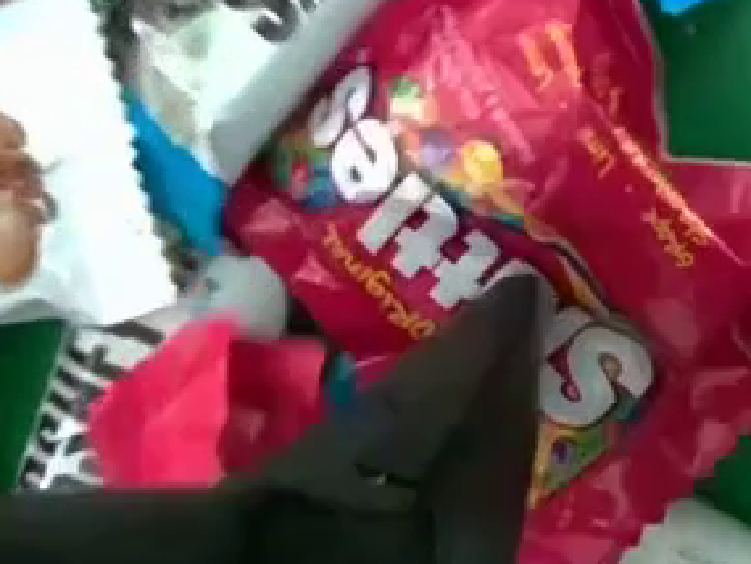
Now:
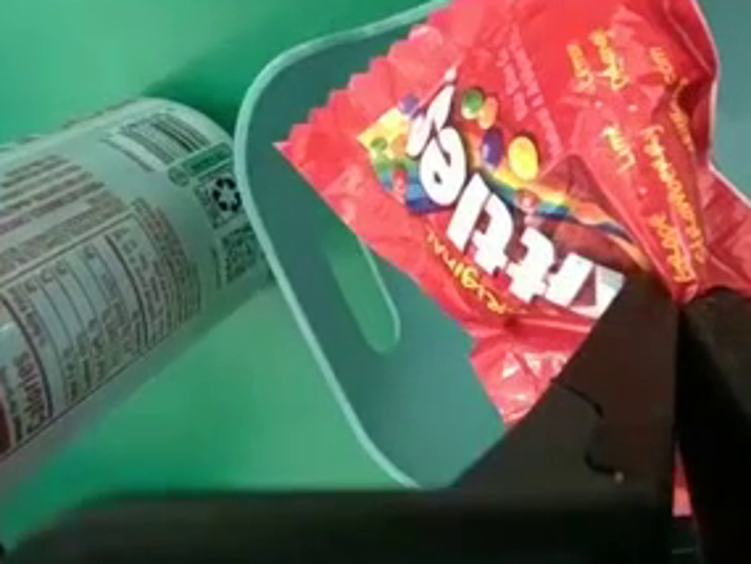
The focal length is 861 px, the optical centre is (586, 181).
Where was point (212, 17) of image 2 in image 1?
out of view
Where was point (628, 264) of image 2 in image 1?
moved
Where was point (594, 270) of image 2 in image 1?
moved
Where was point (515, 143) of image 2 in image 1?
moved
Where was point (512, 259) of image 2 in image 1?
moved
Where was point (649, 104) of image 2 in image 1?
moved
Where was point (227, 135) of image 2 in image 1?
out of view
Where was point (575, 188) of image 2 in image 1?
moved
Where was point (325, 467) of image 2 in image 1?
out of view
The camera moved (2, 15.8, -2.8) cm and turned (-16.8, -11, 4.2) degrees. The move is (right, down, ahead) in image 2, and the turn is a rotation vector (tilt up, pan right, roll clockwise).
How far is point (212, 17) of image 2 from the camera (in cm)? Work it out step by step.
In image 1: out of view, so can't triangulate
Depth by eye: about 22.4 cm
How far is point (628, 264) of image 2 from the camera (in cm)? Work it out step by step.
In image 1: it moved, so can't triangulate
Depth by eye: about 10.4 cm
